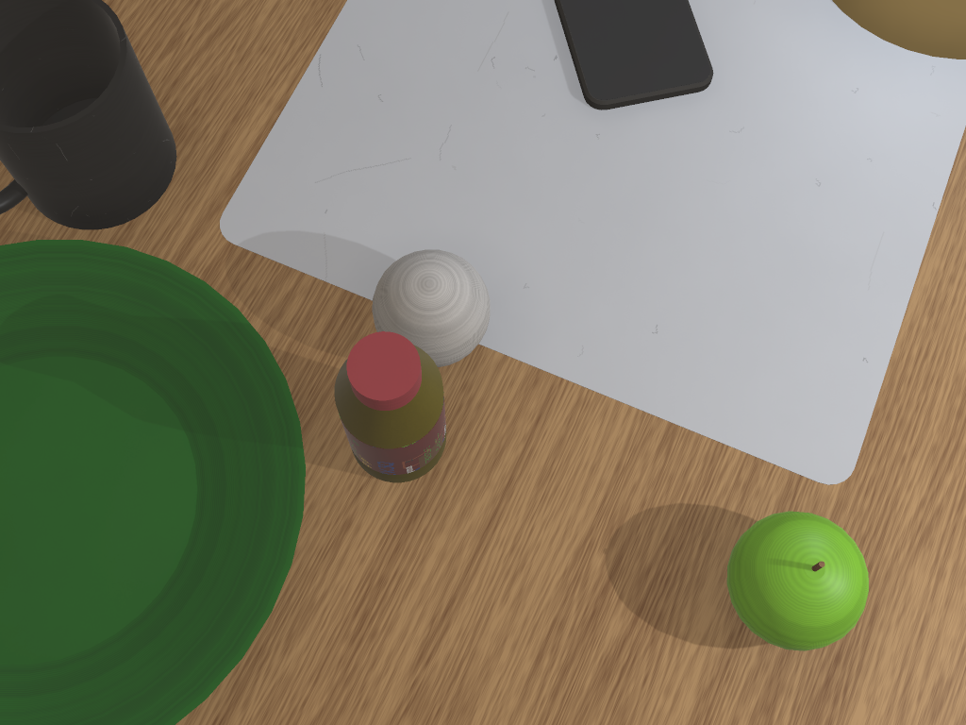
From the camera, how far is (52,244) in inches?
21.58

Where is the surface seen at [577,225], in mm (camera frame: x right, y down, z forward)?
(50, -72, 582)

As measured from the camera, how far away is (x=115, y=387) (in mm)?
544

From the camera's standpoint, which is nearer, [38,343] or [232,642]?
[232,642]

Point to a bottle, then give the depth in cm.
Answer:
(391, 407), 45.4 cm

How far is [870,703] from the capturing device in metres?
0.498

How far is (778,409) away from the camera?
1.795 ft

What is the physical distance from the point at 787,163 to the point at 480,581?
0.277m

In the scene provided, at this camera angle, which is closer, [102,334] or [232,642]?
[232,642]

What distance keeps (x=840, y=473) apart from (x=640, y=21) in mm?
271

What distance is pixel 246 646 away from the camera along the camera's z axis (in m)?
0.480

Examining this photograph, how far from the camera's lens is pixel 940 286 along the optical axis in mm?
572

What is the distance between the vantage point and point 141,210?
1.902 feet

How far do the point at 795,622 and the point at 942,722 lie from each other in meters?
0.096

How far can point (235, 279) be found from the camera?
1.869ft

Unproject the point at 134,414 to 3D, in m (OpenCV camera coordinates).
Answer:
(-0.169, 0.025, 0.539)

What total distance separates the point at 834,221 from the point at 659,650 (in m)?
0.244

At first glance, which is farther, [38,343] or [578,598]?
[38,343]
